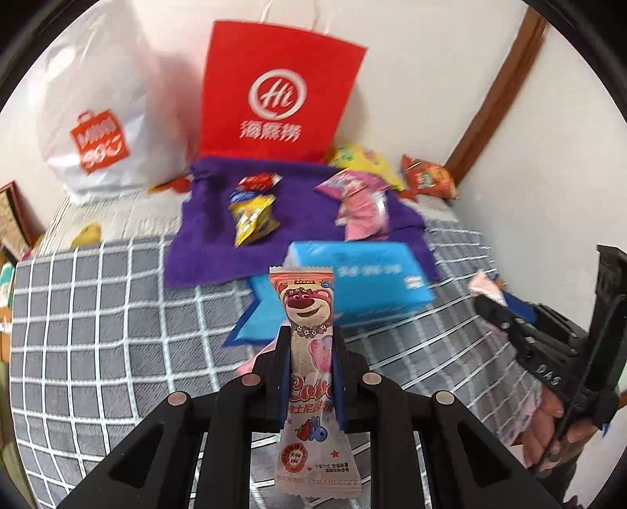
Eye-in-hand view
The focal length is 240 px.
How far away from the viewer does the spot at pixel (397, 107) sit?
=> Approximately 44.0 centimeters
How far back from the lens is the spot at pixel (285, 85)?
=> Approximately 27.7 centimeters
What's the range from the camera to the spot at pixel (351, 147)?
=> Approximately 47.2 centimeters
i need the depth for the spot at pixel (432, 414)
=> Approximately 6.2 centimeters
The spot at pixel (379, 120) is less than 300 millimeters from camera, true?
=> No
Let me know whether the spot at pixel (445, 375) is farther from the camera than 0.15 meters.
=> Yes
